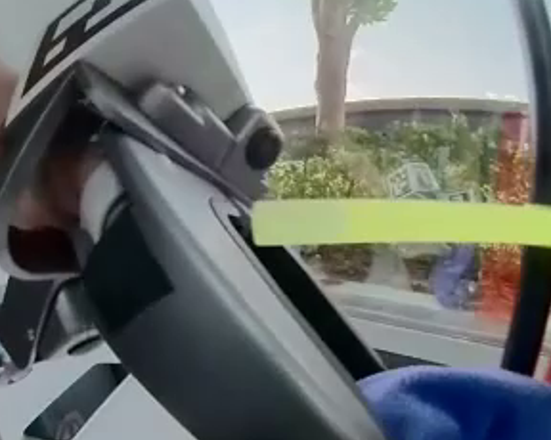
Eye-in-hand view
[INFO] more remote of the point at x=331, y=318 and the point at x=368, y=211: point at x=331, y=318
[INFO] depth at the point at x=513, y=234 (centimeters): 5.5
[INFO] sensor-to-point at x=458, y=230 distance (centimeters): 5.7
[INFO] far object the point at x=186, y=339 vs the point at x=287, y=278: point at x=287, y=278
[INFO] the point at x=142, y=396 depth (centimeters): 26.8
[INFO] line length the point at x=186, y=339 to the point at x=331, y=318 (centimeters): 6.6
